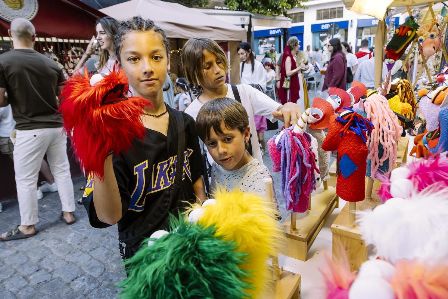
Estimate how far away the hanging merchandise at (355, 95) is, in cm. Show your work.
Opposite edges: (351, 104), (367, 89)
True size ≈ 14.1 cm
Size in the image = √((367 − 351)² + (104 − 89)²) = 22 px
Focal length ≈ 290 px
Depth = focal length × true size ÷ size in the image = 290 × 14.1 ÷ 22 = 185.9 cm
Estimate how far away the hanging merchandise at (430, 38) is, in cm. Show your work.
Opposite edges: (422, 24), (433, 55)
True size ≈ 34.3 cm
Size in the image = √((433 − 422)² + (55 − 24)²) = 33 px
Depth = focal length × true size ÷ size in the image = 290 × 34.3 ÷ 33 = 301.4 cm
